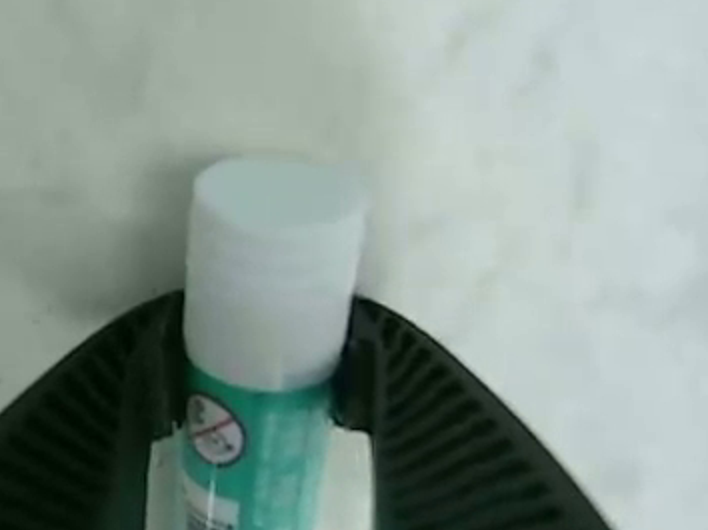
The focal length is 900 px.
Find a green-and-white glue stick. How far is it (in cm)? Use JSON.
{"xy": [271, 235], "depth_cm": 11.0}
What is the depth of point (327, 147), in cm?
13.6
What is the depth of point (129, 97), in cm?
13.0
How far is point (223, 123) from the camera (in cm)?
13.4
